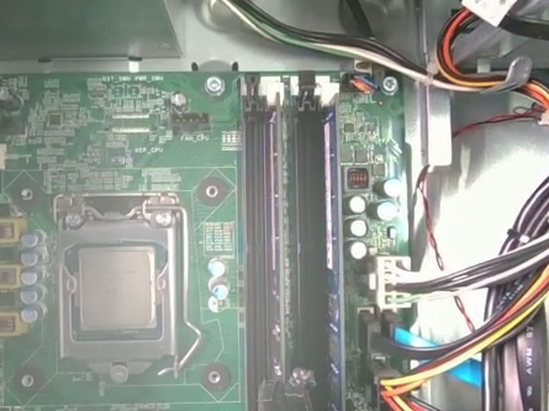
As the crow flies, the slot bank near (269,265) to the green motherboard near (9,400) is 118 millimeters.
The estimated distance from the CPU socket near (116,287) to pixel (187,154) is 60 millimeters.
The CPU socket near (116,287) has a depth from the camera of 190 millimeters.
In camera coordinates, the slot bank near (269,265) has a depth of 197 millimeters.
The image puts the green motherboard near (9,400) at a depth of 191 millimeters.
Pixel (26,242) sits 186 millimeters from the camera.
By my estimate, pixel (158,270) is 192 millimeters from the camera.
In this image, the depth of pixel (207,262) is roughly 199 millimeters.
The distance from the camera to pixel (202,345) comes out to 197 millimeters.
